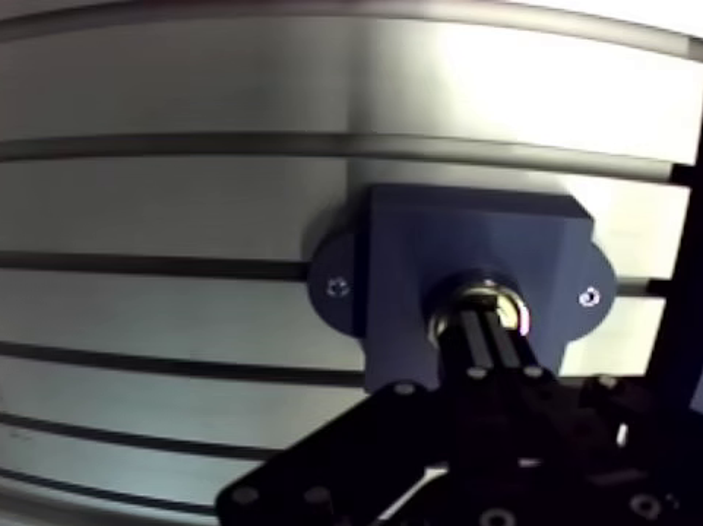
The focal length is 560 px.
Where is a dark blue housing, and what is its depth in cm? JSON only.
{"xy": [472, 234], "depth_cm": 18.0}
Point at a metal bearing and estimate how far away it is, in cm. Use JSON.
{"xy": [480, 285], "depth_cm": 18.2}
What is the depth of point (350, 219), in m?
0.204
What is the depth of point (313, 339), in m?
0.227
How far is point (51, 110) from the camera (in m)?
0.182
